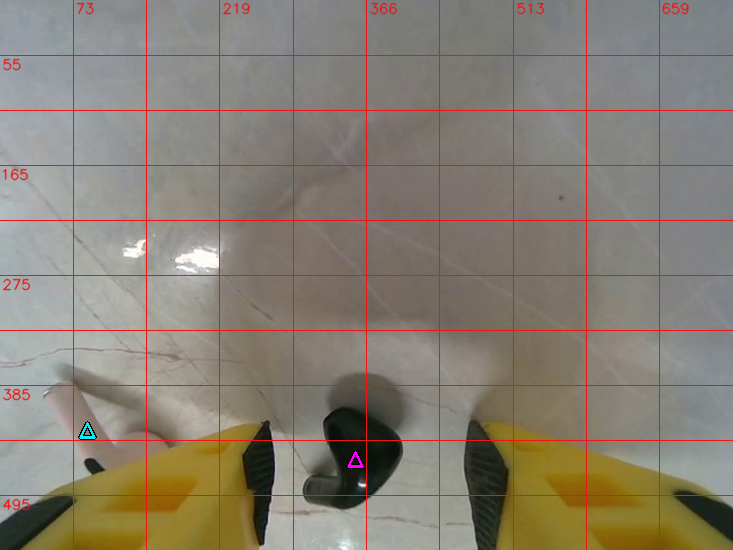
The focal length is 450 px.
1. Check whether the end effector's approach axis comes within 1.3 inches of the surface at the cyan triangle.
No.
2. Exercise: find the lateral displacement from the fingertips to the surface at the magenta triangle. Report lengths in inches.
Left: 0.1 inches.
